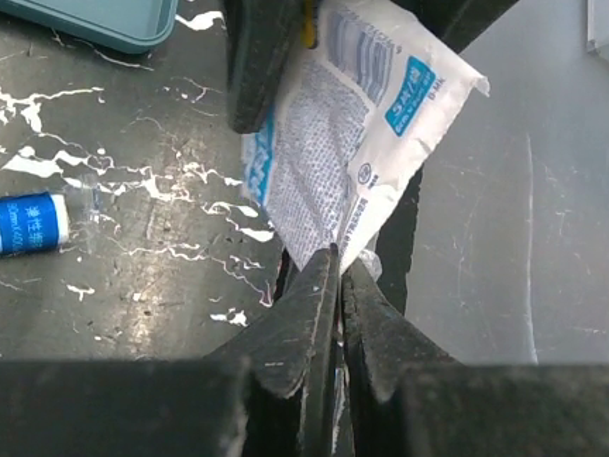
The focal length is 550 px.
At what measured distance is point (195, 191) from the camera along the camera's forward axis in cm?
40.1

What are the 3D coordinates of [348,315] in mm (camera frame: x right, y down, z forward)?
(8, 16, 105)

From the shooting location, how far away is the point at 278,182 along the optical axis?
16.5cm

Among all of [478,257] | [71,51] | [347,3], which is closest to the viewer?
[347,3]

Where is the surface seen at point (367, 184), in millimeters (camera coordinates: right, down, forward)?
(14, -10, 126)

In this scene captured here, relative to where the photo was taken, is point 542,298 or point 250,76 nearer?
point 250,76

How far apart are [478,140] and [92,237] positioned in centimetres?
38.2

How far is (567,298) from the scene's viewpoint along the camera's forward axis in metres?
0.60

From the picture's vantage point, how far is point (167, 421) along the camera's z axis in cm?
3.3

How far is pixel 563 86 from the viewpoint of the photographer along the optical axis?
25.39 inches

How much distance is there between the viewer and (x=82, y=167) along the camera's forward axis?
36.6cm

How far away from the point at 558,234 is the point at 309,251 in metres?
0.54

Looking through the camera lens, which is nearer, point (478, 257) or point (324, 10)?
point (324, 10)

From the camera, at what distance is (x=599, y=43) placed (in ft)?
2.19

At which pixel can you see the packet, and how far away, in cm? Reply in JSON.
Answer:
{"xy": [350, 110], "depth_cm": 13.1}

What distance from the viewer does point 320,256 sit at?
0.456 feet

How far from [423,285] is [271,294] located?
15.1 cm

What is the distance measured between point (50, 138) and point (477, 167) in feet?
1.27
